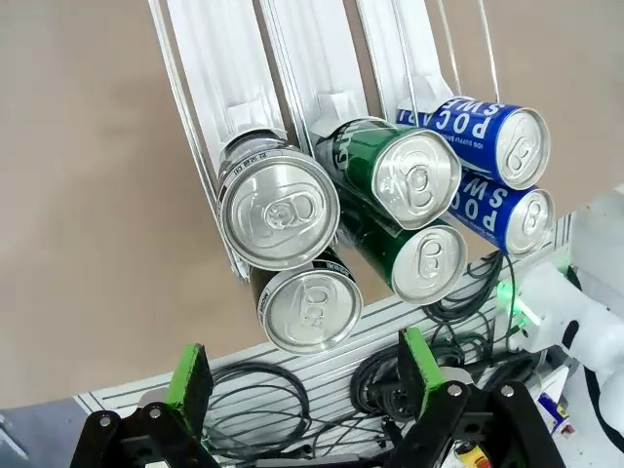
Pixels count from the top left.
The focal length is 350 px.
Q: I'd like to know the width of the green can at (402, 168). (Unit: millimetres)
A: 44 mm
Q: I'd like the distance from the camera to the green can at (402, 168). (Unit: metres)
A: 0.165 m
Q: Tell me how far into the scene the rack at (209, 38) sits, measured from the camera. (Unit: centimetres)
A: 23.4 cm
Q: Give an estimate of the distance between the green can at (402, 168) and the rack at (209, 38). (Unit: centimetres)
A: 18.4 cm
